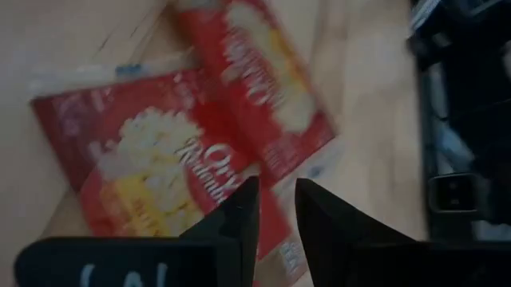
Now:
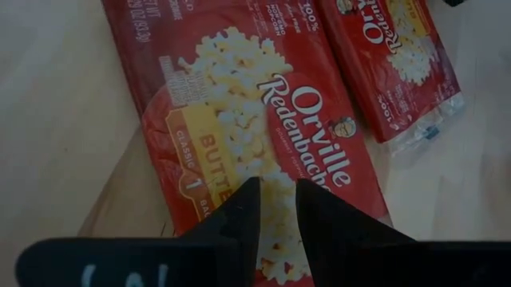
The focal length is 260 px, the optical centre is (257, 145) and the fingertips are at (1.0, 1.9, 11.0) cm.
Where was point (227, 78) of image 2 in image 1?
[149, 150]
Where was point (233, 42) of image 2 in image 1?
[151, 120]
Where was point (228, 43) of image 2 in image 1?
[147, 121]
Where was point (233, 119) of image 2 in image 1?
[158, 183]
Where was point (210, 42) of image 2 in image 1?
[132, 123]
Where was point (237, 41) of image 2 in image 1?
[155, 118]
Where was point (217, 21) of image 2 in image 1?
[136, 105]
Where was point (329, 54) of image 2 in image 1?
[231, 116]
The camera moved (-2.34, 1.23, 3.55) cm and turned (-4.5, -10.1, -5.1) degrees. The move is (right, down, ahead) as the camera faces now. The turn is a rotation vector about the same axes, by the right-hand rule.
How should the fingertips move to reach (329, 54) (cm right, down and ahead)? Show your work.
In image 1: (231, 116)
Lens distortion: small
With the camera's turn undone = (231, 116) rotated by (4.5, 10.1, 5.1) degrees = (281, 95)
Shift in x = 281 - 329 = -48 px
Pixels from centre = 281 - 257 = 24 px
Depth = (focal length * move right - pixels from centre * move ahead) / shift = (260 * (-2.34) - 24 * 3.55) / (-48) = (-608.4 - 85.2) / (-48) = -693.6 / (-48) = 14.5 cm
Right of the camera = (x - centre x) * depth / focal length = (329 - 257) * 14.5 / 260 = 4.0 cm
Down from the camera = (y - centre y) * depth / focal length = (54 - 145) * 14.5 / 260 = -5.1 cm
Offset = (right, down, depth) - fingertips = (4.0, -5.1, 14.5) - (1.0, 1.9, 11.0) = (3.0, -7.0, 3.5) cm
Between the fingers? no
